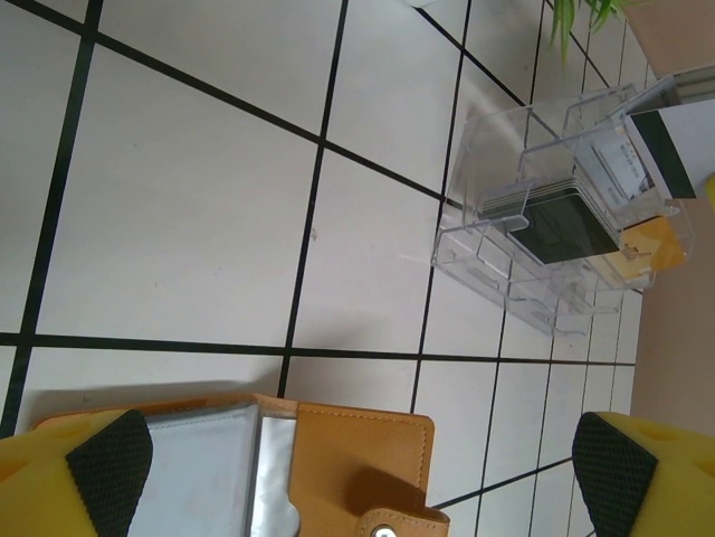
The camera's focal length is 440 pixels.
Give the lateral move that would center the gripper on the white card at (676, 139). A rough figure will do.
Right by 17 centimeters
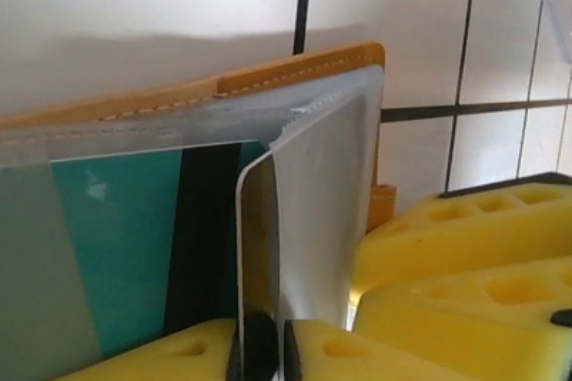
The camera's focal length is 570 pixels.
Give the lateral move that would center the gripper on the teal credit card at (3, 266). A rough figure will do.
Left by 3 centimeters
